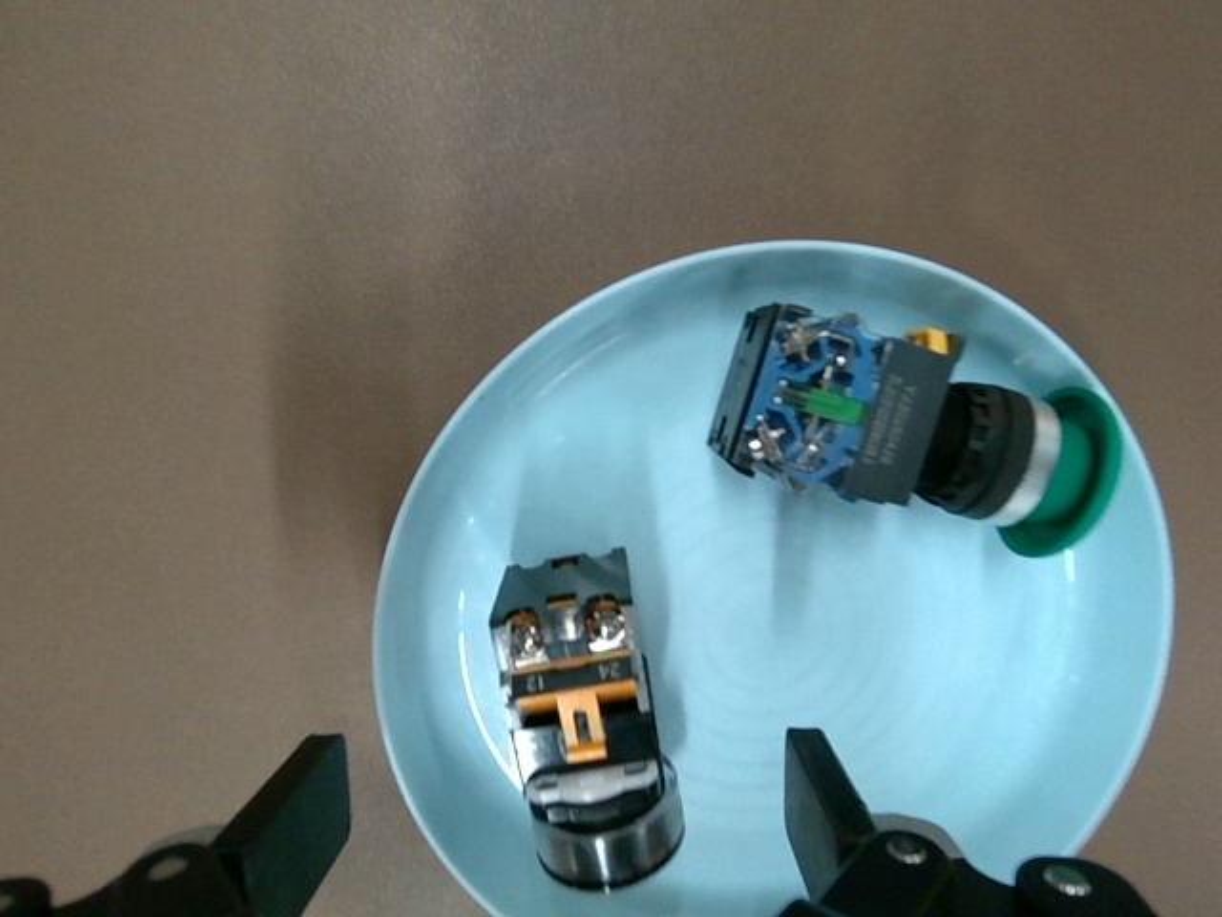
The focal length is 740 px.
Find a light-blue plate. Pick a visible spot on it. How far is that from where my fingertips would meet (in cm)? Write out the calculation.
Where the fingertips would meet: at (570, 746), depth ≈ 16.4 cm
Light-blue plate: at (982, 682), depth ≈ 19.3 cm
Ahead = object depth - fingertip depth = 19.3 - 16.4 = 2.9 cm
Right of the fingertips ≈ 10.6 cm
Down from the fingertips ≈ -0.5 cm
Total distance = √(ahead² + right² + down²) = √(2.9² + 10.6² + (-0.5)²) = 11.0 cm
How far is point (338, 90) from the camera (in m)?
0.159
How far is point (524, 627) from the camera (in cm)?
14.7
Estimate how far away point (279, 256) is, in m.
0.164
